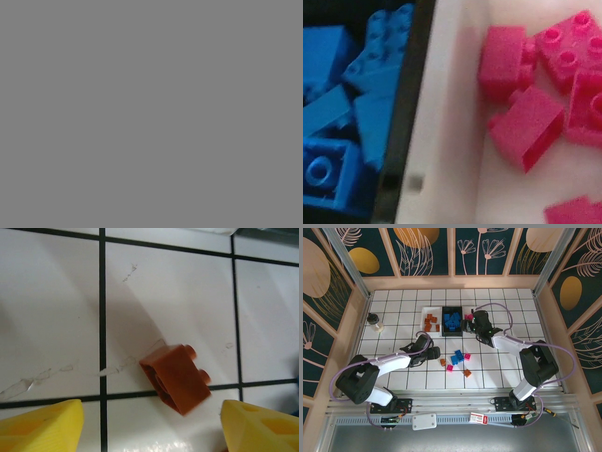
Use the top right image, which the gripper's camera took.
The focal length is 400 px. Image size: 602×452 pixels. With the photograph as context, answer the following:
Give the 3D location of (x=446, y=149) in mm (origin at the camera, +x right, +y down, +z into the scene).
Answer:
(-3, 15, 154)

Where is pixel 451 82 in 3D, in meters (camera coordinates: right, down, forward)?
(-0.001, -0.012, 0.157)

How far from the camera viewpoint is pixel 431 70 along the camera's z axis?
15.7 centimetres

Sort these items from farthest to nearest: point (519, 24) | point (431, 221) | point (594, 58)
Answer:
point (519, 24)
point (594, 58)
point (431, 221)

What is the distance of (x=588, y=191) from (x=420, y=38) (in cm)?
11.1

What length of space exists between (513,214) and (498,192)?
0.013 metres

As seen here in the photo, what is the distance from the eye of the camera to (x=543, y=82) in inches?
8.52

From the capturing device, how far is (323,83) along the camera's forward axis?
0.743 ft

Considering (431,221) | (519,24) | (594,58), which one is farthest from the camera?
(519,24)

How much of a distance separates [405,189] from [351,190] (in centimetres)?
6.3

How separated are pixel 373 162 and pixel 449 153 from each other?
0.186 ft

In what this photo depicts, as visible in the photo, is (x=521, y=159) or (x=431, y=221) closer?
(x=431, y=221)

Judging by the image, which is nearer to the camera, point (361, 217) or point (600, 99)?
point (600, 99)

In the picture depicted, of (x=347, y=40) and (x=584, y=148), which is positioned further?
(x=347, y=40)

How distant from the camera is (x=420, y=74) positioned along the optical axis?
0.158 m

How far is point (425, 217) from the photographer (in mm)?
135

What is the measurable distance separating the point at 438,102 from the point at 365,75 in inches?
2.41

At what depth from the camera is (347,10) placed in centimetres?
23.8

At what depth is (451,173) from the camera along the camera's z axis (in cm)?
16.1

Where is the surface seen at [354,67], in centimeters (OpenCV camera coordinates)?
(-6.0, -2.7, 23.5)

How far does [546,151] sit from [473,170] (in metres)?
0.041

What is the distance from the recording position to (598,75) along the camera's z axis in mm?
192

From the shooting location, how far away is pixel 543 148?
201 mm
